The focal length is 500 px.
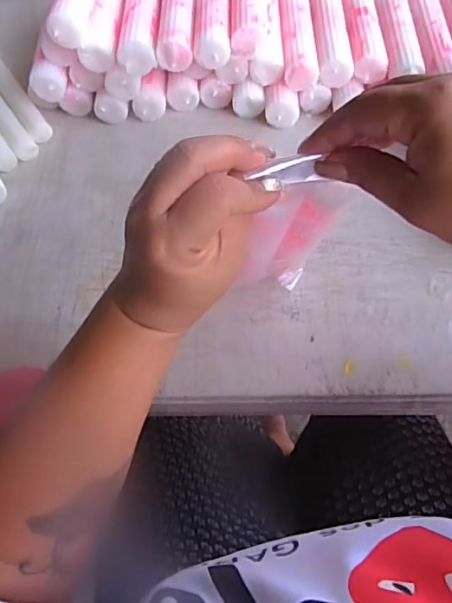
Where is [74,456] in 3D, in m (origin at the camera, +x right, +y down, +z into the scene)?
(-0.085, 0.088, 0.284)

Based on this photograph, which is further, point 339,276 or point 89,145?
point 89,145

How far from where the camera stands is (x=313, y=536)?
0.288m

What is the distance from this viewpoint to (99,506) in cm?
29.5

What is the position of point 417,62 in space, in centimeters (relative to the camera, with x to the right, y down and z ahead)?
(18.4, -22.7, 48.3)

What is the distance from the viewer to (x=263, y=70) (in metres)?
0.503

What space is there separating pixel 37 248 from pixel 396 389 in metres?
0.341

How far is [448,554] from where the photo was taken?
23.4cm

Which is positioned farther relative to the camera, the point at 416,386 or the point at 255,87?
the point at 255,87

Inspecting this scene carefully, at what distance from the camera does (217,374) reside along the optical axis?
409mm

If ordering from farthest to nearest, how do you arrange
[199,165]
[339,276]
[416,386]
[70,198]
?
[70,198]
[339,276]
[416,386]
[199,165]

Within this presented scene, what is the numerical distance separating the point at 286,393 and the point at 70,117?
1.228 ft

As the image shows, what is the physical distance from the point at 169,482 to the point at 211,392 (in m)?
0.176

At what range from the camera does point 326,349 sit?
0.414 metres

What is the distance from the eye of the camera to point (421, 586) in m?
0.223

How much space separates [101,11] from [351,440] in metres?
0.516

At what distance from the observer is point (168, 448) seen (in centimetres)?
56.0

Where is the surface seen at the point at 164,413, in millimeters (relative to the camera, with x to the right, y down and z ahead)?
(-52, 95, 422)

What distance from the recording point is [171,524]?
0.492m

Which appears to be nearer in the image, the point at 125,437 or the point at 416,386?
the point at 125,437

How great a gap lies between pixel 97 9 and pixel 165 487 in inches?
18.74

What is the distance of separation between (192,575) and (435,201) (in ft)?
0.722

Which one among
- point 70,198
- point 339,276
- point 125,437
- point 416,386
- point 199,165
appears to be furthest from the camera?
point 70,198
